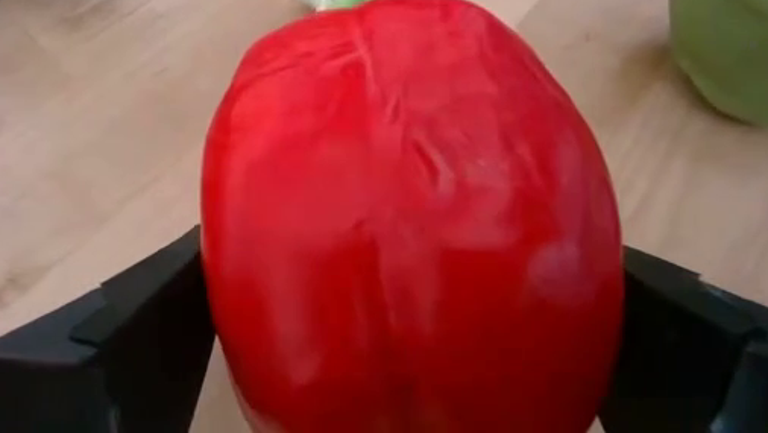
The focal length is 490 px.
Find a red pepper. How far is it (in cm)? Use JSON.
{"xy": [412, 214], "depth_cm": 6.6}
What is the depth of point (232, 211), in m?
0.07
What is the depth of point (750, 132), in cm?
15.7
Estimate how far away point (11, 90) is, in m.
0.15
